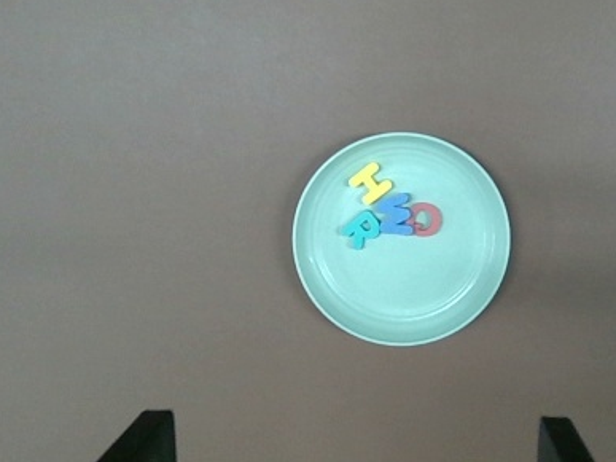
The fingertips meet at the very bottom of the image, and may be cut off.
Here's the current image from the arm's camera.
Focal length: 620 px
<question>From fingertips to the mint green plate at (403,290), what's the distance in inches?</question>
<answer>16.9</answer>
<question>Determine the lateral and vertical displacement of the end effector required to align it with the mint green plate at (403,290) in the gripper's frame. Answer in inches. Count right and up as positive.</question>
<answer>[0.6, -1.9]</answer>
